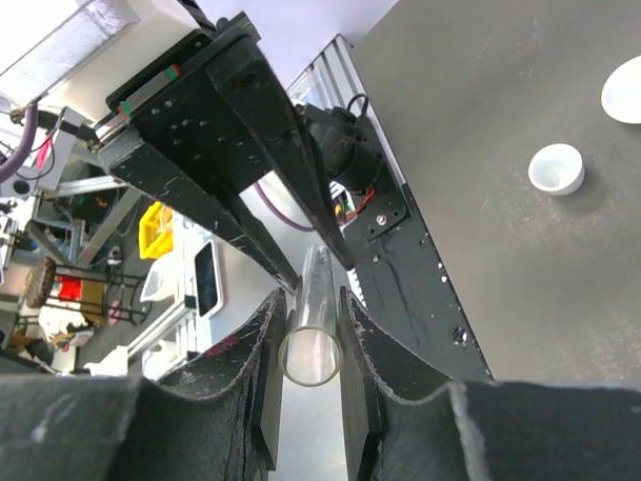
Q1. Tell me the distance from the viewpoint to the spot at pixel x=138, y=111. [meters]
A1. 0.163 m

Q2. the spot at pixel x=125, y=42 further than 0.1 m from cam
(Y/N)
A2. Y

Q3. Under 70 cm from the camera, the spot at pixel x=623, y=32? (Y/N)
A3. Y

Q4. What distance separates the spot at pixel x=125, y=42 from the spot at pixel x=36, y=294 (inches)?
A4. 116.0 in

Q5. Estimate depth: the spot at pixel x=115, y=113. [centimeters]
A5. 17.0 cm

